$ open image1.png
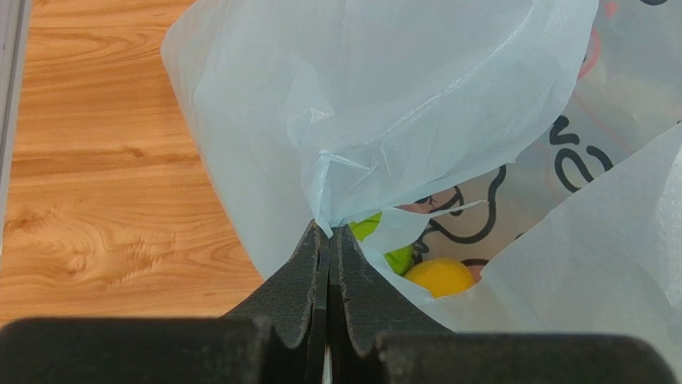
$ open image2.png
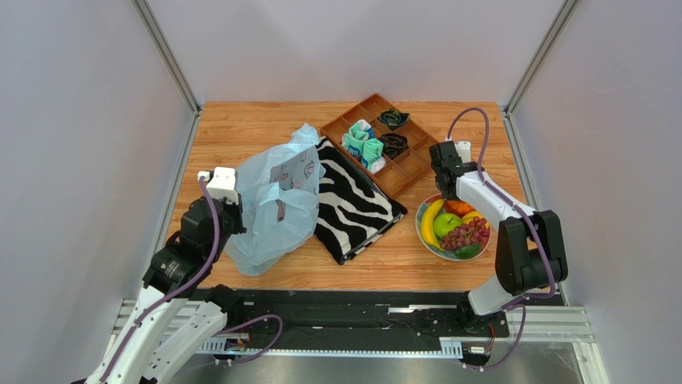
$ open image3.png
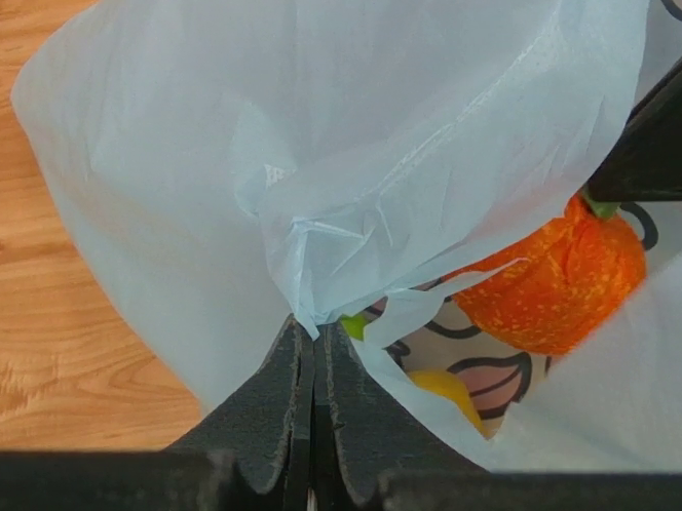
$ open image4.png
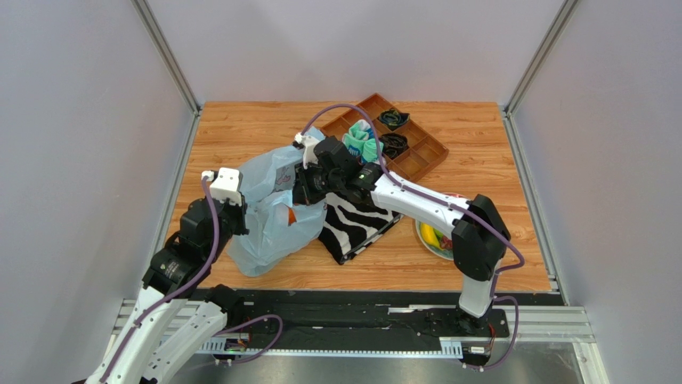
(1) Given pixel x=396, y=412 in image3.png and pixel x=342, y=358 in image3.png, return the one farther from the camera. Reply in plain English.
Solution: Pixel x=342, y=358 in image3.png.
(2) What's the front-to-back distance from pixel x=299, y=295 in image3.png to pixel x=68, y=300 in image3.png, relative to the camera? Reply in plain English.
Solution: The gap is 26 centimetres.
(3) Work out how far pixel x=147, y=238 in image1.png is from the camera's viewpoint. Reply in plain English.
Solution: About 39 centimetres.
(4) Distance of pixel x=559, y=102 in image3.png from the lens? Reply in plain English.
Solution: The depth is 14 centimetres.
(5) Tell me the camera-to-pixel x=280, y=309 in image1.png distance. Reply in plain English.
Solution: Maybe 8 centimetres.
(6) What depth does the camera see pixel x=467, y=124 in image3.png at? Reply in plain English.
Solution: Looks like 14 centimetres.
